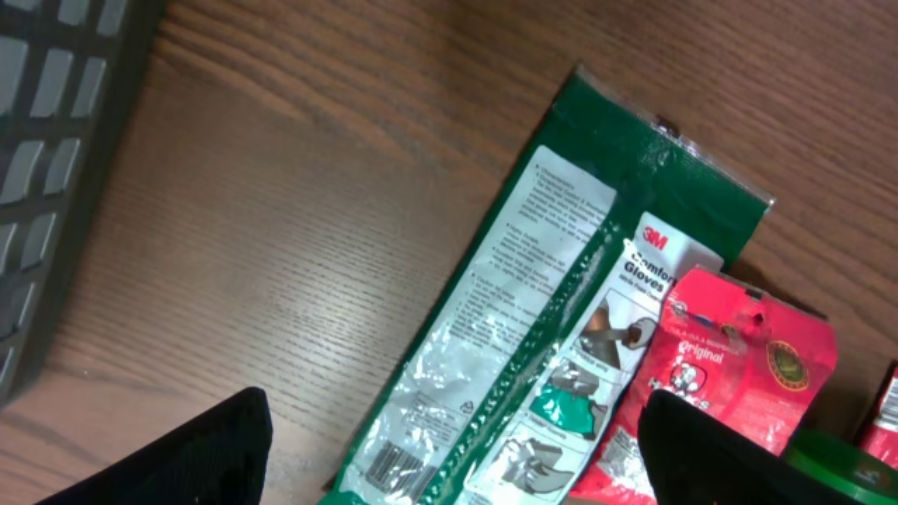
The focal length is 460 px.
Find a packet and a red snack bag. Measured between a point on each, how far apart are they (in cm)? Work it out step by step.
Packet: at (619, 211), depth ≈ 25.1 cm
Red snack bag: at (740, 355), depth ≈ 24.9 cm
Gap across the image ≈ 10.4 cm
Depth gap = 25.1 − 24.9 = 0.2 cm
Straight-line distance = √(gap across the image² + depth gap²) = √(10.4² + 0.2²) = 10.4 cm
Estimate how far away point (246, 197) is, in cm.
25.3
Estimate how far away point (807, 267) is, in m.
0.273
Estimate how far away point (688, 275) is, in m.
0.252
